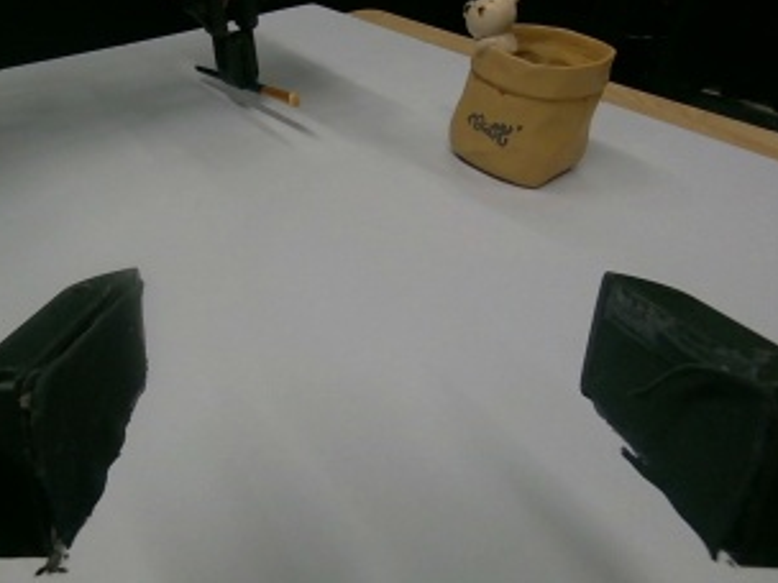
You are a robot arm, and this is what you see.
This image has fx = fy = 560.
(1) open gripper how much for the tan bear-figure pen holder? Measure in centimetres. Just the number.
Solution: 7.7
